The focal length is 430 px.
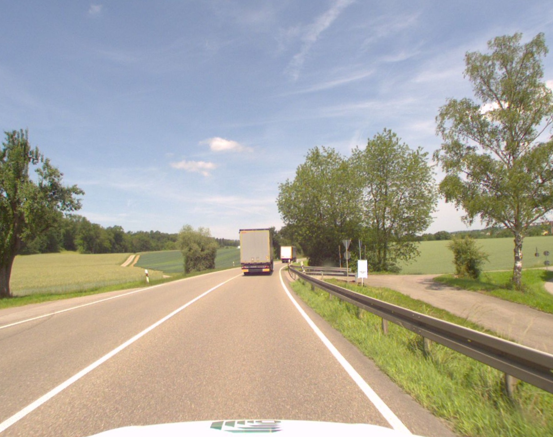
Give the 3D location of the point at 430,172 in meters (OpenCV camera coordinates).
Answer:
(16.13, -4.67, 48.30)

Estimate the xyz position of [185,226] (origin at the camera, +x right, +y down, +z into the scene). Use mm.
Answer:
(-16817, 1587, 77787)

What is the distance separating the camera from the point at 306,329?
918 centimetres

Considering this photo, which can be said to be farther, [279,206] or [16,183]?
[279,206]

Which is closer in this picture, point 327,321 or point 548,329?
point 327,321

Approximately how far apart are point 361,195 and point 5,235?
3330cm

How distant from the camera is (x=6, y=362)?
20.7 feet

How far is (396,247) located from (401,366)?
48168 millimetres

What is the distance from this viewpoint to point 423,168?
157 ft

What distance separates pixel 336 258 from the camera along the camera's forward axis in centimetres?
4823

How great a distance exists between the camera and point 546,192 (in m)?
30.5

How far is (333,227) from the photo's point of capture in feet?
152

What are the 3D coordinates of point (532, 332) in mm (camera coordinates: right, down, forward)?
(9953, 4466, 17617)

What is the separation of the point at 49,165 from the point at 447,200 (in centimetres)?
2509

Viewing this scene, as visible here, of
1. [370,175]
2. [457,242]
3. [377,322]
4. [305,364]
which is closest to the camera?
[305,364]

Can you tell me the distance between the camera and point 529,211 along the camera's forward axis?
2749 cm

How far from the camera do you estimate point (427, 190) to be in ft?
161

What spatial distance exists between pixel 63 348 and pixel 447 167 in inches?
1023

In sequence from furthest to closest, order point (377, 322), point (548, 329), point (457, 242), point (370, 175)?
point (370, 175)
point (457, 242)
point (548, 329)
point (377, 322)

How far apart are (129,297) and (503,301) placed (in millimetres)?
19412

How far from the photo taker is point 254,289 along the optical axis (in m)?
21.2

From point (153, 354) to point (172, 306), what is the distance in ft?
23.9

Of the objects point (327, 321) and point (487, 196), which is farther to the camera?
point (487, 196)
